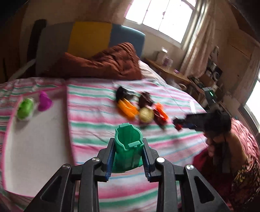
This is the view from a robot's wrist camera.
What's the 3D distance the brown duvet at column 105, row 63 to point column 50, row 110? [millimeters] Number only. 318
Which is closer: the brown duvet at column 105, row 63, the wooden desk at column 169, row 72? brown duvet
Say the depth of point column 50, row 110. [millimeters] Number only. 220
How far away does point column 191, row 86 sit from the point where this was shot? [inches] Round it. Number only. 59
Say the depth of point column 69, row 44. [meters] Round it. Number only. 0.62
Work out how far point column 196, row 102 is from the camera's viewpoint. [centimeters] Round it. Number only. 63
